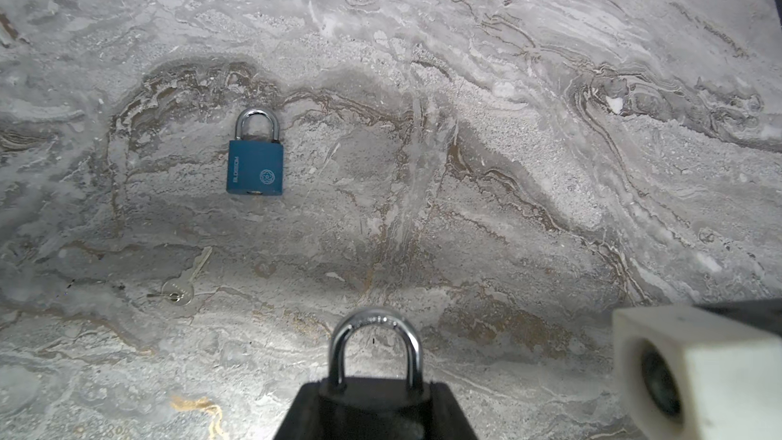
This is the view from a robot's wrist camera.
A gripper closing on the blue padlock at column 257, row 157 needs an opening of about 1.4 inches.
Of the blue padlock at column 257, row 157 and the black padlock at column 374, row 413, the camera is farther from the blue padlock.
